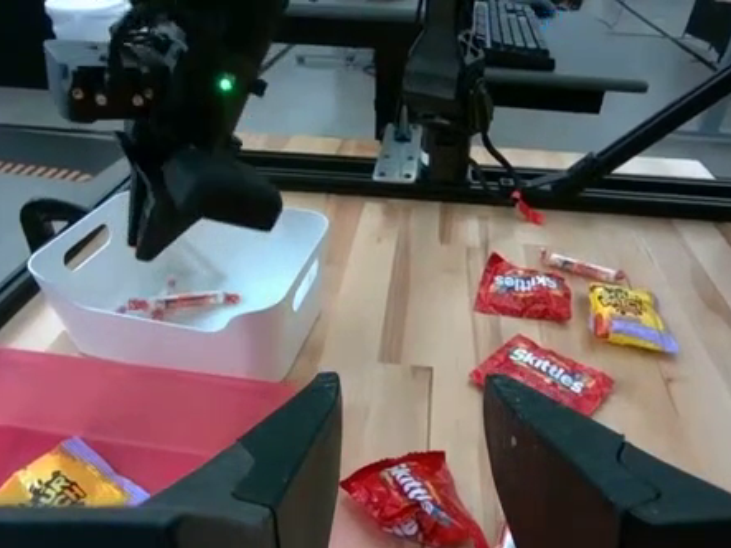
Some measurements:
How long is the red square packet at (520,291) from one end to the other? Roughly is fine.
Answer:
About 77mm.
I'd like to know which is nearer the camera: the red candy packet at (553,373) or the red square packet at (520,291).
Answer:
The red candy packet.
